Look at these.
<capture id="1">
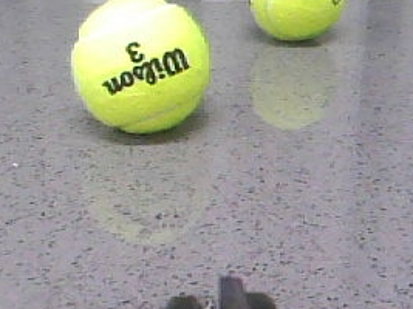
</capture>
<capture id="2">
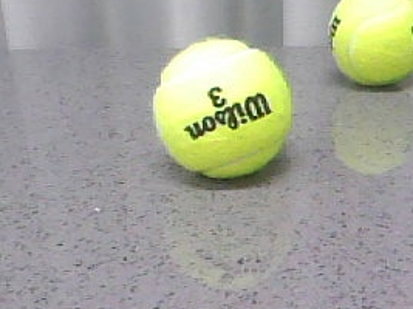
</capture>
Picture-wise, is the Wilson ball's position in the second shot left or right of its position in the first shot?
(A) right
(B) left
(A)
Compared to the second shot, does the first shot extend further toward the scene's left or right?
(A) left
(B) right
(B)
